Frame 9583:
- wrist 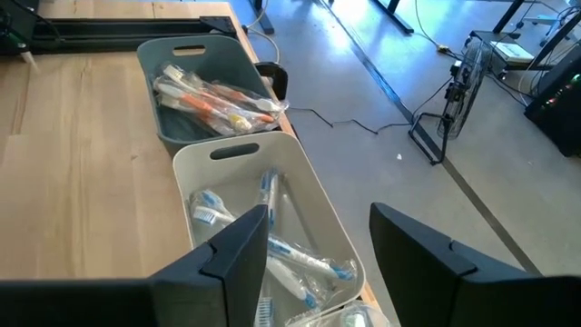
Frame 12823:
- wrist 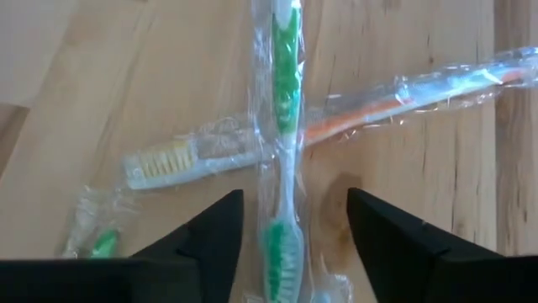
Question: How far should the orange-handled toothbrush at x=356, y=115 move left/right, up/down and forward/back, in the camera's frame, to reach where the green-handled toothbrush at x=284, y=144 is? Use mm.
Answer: Left by 35 mm, down by 14 mm, back by 7 mm

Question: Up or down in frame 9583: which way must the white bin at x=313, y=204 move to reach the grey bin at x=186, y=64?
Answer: Up

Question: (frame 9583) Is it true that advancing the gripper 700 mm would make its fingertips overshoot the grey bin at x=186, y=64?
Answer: Yep

